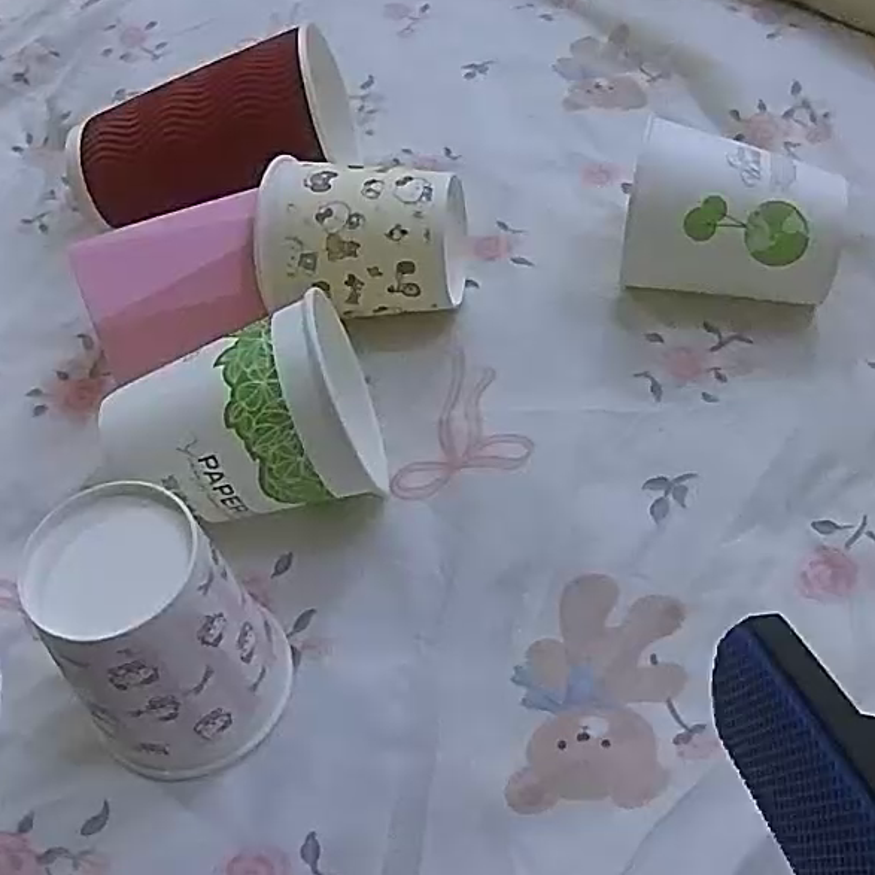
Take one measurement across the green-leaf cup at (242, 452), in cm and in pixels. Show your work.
Real size: about 5.7 cm
Edge pixels: (211, 343), (261, 515)
Size in the image = sqrt((261 - 211)^2 + (515 - 343)^2) = 179 px
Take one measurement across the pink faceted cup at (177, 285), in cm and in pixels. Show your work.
Real size: about 6.8 cm
Edge pixels: (88, 317), (254, 259)
Size in the image = sqrt((254 - 88)^2 + (317 - 259)^2) = 176 px
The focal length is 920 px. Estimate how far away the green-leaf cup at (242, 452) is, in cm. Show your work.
Distance = focal length * real size / size in the image = 920 * 5.7 / 179 = 29.3 cm
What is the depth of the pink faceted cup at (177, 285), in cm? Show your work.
Distance = focal length * real size / size in the image = 920 * 6.8 / 176 = 35.5 cm
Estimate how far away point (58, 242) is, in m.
0.46
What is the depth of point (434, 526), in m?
0.30
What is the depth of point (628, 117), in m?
0.44
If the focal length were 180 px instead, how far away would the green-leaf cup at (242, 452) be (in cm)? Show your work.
Distance = focal length * real size / size in the image = 180 * 5.7 / 179 = 5.7 cm
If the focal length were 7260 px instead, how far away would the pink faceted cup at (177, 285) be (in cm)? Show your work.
Distance = focal length * real size / size in the image = 7260 * 6.8 / 176 = 280.5 cm
